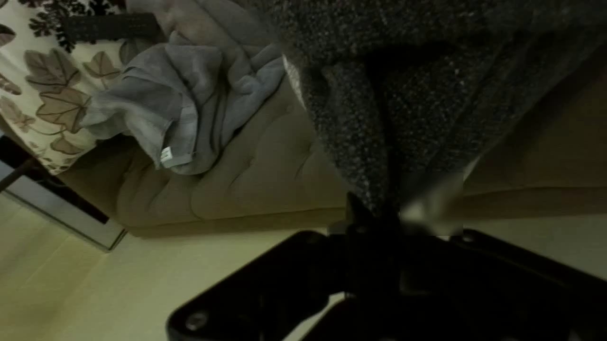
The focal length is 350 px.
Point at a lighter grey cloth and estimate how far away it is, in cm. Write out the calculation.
Pixel: (190, 90)
Opposite edges: (146, 50), (230, 139)
Size in the image = √((230 - 146)² + (139 - 50)²) = 122 px
Real size ≈ 24.2 cm
Depth = focal length · real size / size in the image = 350 · 24.2 / 122 = 69.4 cm
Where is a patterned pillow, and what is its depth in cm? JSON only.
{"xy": [55, 70], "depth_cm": 69.3}
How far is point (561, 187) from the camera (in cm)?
38.8
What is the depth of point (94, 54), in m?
0.713
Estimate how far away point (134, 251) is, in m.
1.092
